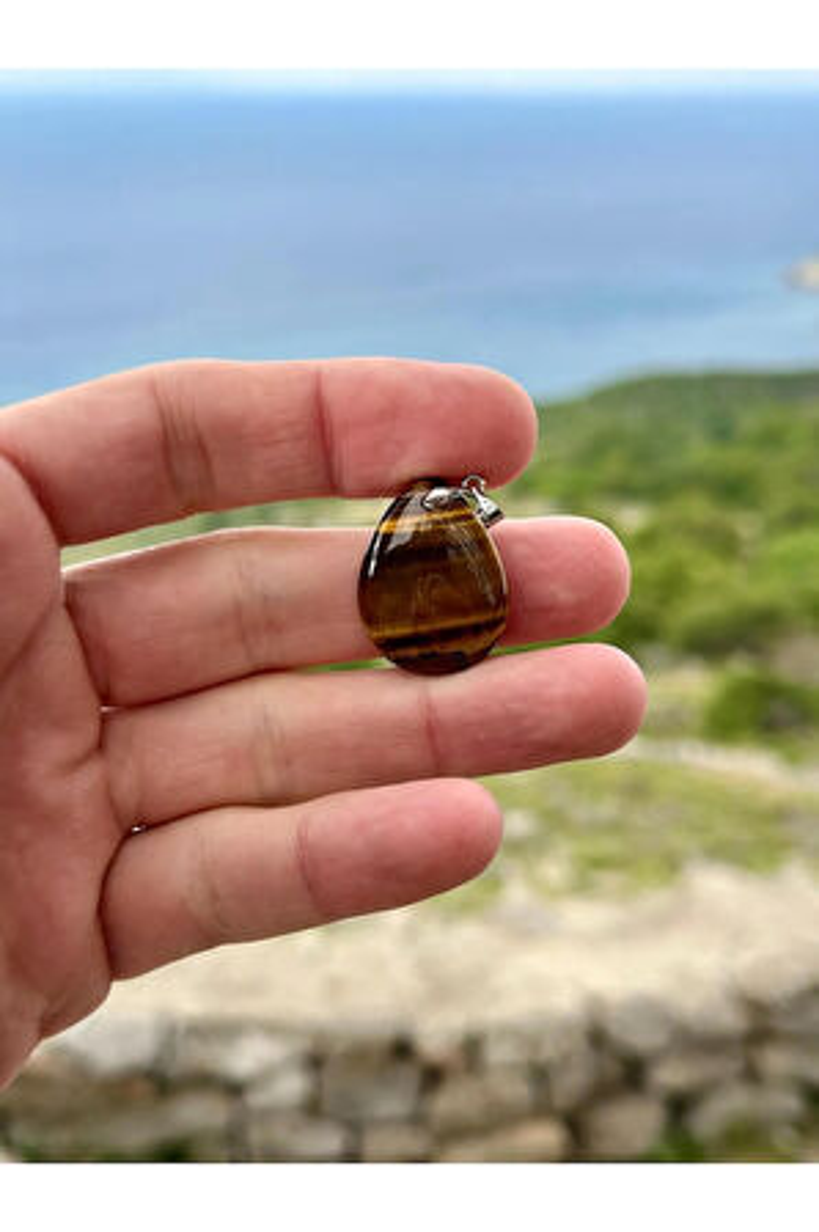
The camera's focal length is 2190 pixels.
| estimated width of the pendant at (435, 578) | 0.02 m |
| the metal clasp span | 0.01 m |
| the pendant at (435, 578) camera distance | 0.30 m |
| the metal clasp camera depth | 0.30 m |
